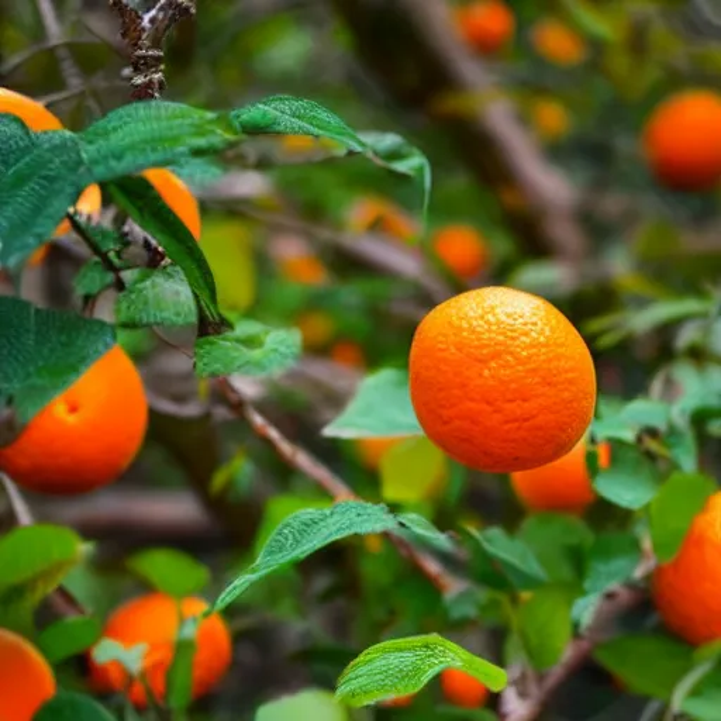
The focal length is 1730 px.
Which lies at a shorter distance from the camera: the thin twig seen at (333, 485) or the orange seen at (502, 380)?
the orange
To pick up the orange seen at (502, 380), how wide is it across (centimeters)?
6.9 centimetres
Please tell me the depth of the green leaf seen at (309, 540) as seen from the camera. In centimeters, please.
56.7 centimetres
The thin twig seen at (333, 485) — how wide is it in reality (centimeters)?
0.8 centimetres
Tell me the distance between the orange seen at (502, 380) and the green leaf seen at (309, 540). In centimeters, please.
9.2 centimetres
